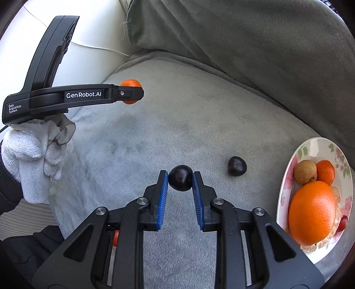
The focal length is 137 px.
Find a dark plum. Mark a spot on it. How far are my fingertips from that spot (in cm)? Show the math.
Where the fingertips would meet: pixel (179, 178), depth: about 12.9 cm
Dark plum: pixel (180, 177), depth: about 11.6 cm
Forward = object depth - fingertip depth = 11.6 - 12.9 = -1.3 cm
Right of the fingertips: about 0.1 cm
Down from the fingertips: about -0.4 cm
Distance = sqrt(forward^2 + right^2 + down^2) = sqrt((-1.3)^2 + 0.1^2 + (-0.4)^2) = 1.4 cm
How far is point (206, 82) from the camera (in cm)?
23.3
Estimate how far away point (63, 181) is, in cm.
20.0
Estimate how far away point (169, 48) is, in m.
0.26
